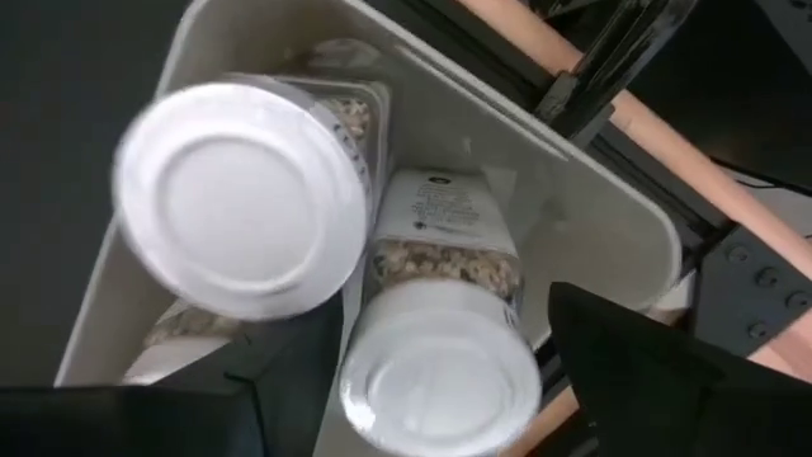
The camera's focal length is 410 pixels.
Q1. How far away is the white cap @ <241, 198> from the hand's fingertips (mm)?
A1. 58 mm

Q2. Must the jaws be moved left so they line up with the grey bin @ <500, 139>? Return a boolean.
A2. False

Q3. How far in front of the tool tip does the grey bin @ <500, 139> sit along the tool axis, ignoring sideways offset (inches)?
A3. 2.8 in

